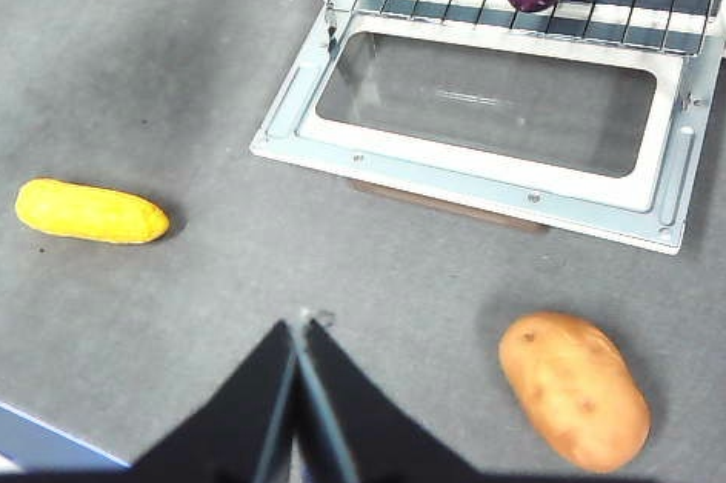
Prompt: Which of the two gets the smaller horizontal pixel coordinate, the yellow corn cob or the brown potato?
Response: The yellow corn cob.

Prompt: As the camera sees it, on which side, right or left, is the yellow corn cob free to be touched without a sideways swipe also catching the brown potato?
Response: Left.

